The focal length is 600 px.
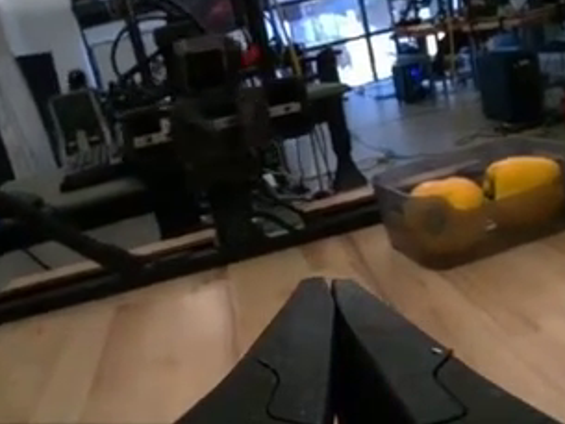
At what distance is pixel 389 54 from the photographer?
5.584 metres

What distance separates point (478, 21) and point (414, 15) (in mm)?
664

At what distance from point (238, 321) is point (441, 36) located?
5383 mm

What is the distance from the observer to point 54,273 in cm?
87.7

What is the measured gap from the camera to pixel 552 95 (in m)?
4.505

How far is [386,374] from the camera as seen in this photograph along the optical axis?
71mm

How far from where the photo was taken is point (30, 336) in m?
0.678

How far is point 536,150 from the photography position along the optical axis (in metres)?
0.685

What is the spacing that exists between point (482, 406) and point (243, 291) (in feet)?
2.008

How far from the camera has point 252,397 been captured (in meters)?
0.065

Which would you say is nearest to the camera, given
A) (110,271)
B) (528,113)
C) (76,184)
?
(110,271)

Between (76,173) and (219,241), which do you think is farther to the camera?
(76,173)

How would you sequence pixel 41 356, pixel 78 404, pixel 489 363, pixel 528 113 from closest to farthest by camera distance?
pixel 489 363 < pixel 78 404 < pixel 41 356 < pixel 528 113

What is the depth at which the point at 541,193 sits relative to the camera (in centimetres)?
61.3

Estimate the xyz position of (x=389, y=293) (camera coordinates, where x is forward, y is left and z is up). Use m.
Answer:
(0.580, -0.102, -0.078)

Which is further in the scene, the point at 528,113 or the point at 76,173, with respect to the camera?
the point at 528,113

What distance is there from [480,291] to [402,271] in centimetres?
9.8

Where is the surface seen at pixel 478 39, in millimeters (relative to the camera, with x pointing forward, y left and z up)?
(5280, -1721, 1513)

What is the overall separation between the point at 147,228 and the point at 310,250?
459 mm

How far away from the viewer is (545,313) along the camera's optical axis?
480 mm

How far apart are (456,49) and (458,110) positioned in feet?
2.519

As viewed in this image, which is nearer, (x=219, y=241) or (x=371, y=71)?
(x=219, y=241)

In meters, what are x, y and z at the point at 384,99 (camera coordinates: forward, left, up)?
(5.709, -0.960, 1.069)
